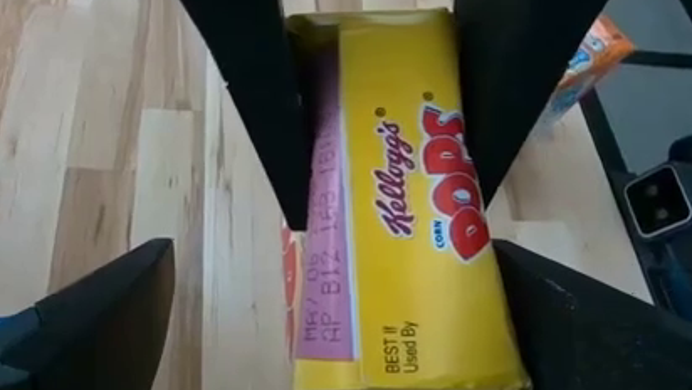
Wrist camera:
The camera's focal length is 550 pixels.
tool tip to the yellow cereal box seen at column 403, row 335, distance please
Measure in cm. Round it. ~3 centimetres
